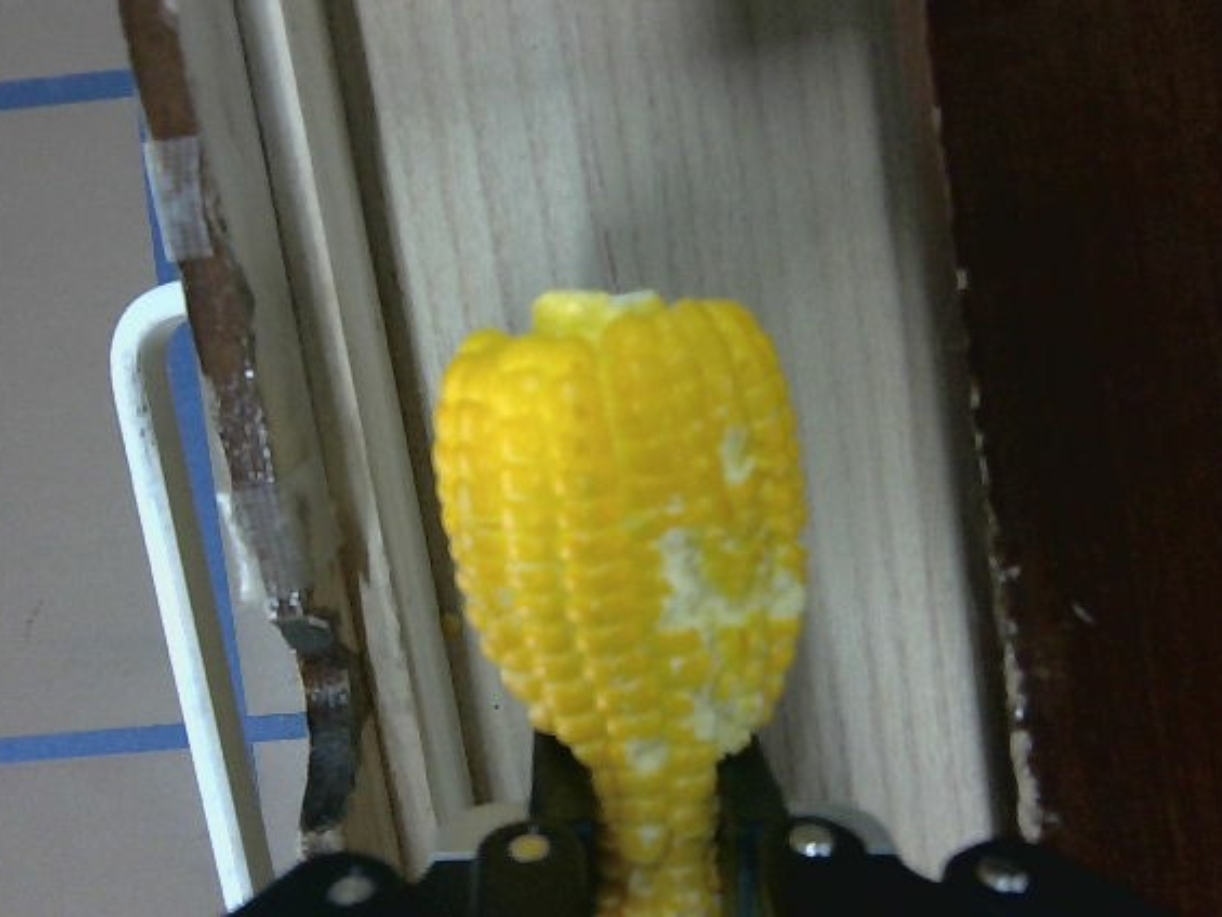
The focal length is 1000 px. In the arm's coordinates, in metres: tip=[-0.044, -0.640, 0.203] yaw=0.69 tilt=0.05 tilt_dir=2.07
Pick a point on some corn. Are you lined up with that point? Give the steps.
Corn: pixel (621, 485)
Going straight down, the gripper lands at: (594, 521)
Offset right in the image: about -0.005 m, after correcting for the viewing angle (in raw pixels, the point is right of the landing spot)
Offset up in the image: about 0.049 m
Image right, in the arm's axes = (cos(yaw), sin(yaw)) = (cos(0.69), sin(0.69)) = (0.771, 0.637)
Image up, in the arm's axes = (-sin(yaw), cos(yaw)) = (-0.637, 0.771)
Move = offset right * image right + offset up * image up = -0.005 * (0.771, 0.637) + 0.049 * (-0.637, 0.771) = (-0.035, 0.035) m
Goal = tip + move = (-0.044, -0.640) + (-0.035, 0.035) = (-0.079, -0.605) m
Length of the move = sqrt((-0.035)^2 + 0.035^2) = 0.049 m
Lined up (within 0.02 m)? 0.049 >= 0.02, so no
